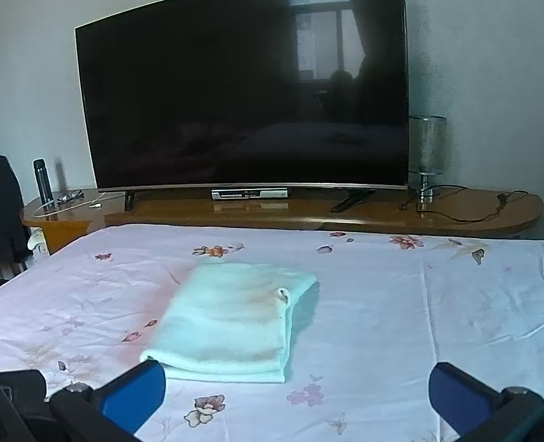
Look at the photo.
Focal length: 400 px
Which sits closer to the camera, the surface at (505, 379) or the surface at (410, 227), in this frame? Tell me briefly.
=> That would be the surface at (505, 379).
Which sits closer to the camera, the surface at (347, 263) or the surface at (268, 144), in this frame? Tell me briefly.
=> That would be the surface at (347, 263).
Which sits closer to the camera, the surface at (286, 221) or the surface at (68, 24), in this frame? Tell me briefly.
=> That would be the surface at (286, 221).
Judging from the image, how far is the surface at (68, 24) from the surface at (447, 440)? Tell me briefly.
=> They're about 213.3 centimeters apart.
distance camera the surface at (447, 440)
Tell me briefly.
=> 33.6 centimeters from the camera.
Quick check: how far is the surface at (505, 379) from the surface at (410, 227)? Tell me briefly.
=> Looks like 72.5 centimeters.
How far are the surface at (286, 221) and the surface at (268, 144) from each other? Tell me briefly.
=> roughly 26.6 centimeters
